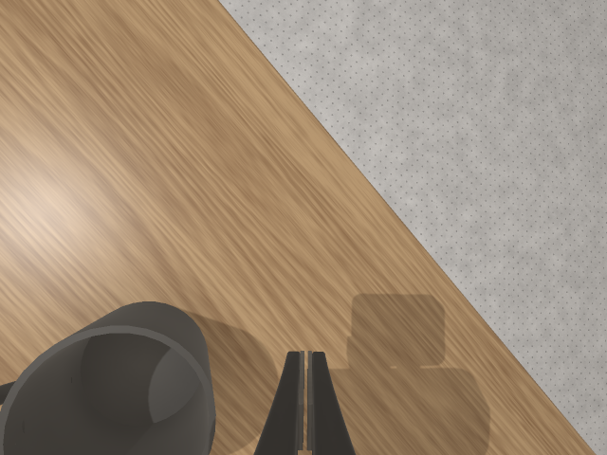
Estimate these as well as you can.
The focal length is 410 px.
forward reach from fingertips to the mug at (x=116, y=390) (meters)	0.13
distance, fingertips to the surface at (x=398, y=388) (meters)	0.23
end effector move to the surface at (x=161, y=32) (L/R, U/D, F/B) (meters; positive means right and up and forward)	(-0.11, +0.14, +0.21)
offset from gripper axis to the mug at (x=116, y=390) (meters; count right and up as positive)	(-0.12, -0.09)
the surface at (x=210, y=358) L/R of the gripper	left
